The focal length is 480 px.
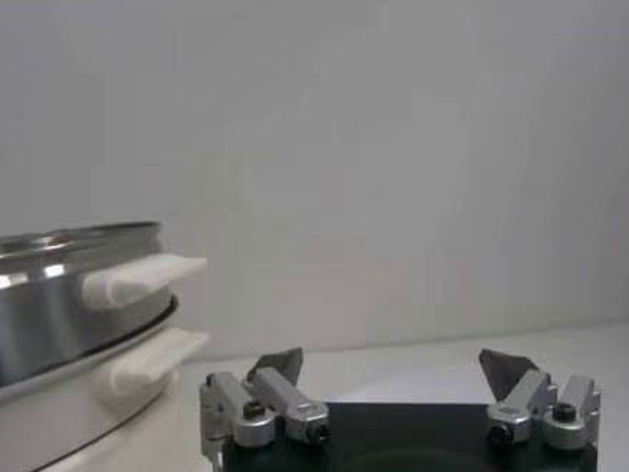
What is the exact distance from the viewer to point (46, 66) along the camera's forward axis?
2.232 ft

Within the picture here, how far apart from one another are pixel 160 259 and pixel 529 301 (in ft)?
1.56

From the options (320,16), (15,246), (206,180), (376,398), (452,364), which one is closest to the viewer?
(376,398)

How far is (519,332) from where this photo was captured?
2.007 feet

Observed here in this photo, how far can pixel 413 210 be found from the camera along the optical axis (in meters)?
0.62

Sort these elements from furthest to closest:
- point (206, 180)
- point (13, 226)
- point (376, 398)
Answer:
point (13, 226), point (206, 180), point (376, 398)

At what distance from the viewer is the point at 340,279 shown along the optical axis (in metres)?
0.65

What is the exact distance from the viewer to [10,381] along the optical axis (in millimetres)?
277

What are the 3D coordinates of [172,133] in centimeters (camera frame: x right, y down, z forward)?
(-18.7, -13.5, 66.3)

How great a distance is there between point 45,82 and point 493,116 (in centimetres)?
59.5

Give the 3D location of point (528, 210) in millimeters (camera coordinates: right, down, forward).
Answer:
(278, -33, 590)

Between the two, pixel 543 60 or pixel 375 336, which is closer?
pixel 543 60

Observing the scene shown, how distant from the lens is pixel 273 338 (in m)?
0.68

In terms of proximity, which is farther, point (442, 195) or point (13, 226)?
point (13, 226)

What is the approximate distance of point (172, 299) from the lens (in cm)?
42.6

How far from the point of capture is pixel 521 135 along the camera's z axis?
1.896 feet

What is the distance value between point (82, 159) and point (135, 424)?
462 millimetres

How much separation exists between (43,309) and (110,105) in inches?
17.84

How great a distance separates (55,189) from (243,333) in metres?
0.33

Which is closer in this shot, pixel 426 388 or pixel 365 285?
pixel 426 388

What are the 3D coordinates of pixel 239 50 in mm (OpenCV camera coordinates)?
(-94, -237, 630)

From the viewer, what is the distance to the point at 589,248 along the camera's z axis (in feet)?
1.91

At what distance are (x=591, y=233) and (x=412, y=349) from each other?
28.0 cm
